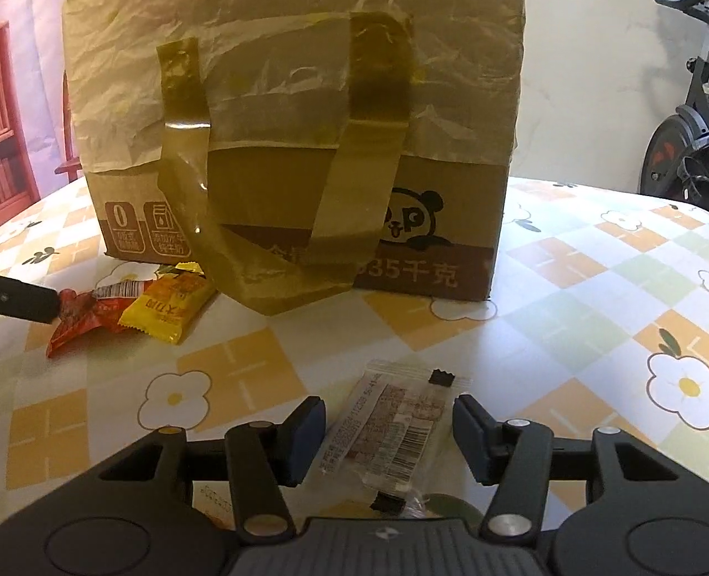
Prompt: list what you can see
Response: A cardboard box with brown tape, a red packet, a yellow packet, a clear packet with a barcode, a patterned tablecloth, part of a black machine with a wheel, some red furniture and the black gripper.

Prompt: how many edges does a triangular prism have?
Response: nine

Prompt: Estimate the true distance between the red packet at (84, 314) and the exercise bike at (690, 146). Measure in centimeters. Reply in plain English.
Response: My estimate is 135.7 cm.

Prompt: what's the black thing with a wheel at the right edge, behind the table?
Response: looks like an exercise bike

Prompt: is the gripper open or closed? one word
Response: Open

